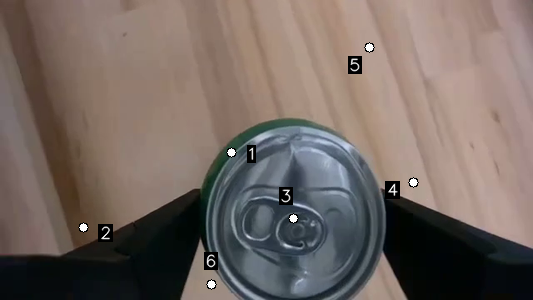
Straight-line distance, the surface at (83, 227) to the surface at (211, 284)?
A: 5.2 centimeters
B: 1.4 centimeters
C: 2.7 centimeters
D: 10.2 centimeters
D
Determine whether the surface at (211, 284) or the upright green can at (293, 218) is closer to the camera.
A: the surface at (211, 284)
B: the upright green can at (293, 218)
B
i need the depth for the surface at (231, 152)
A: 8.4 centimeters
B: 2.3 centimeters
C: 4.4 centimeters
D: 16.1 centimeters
A
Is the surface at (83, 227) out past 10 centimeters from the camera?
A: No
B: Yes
B
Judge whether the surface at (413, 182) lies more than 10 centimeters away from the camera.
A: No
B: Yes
B
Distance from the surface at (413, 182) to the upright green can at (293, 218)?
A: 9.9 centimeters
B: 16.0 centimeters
B
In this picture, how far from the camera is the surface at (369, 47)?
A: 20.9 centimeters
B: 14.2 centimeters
A
